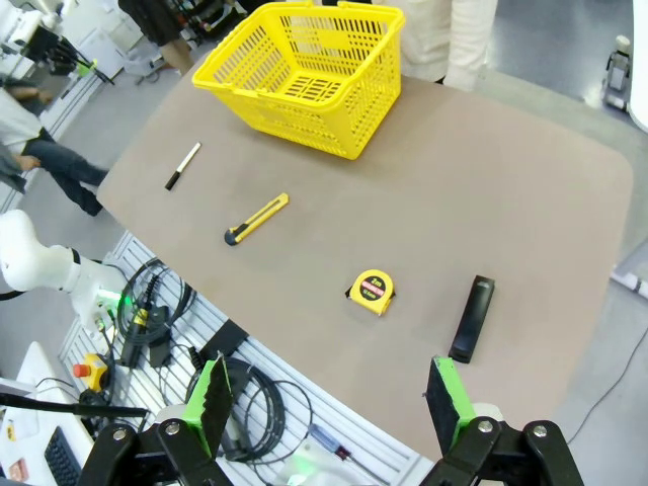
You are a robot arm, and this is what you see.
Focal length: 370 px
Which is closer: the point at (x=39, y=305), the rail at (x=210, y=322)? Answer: The rail at (x=210, y=322) is nearer.
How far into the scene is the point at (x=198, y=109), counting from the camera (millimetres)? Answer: About 895 mm.
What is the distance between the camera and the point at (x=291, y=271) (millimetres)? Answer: 618 mm.
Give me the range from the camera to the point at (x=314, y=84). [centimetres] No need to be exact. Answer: The camera is 77 cm from the point at (x=314, y=84).
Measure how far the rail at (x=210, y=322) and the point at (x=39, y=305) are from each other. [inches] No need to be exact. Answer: Roughly 97 in.
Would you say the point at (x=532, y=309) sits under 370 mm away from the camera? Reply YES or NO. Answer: NO.
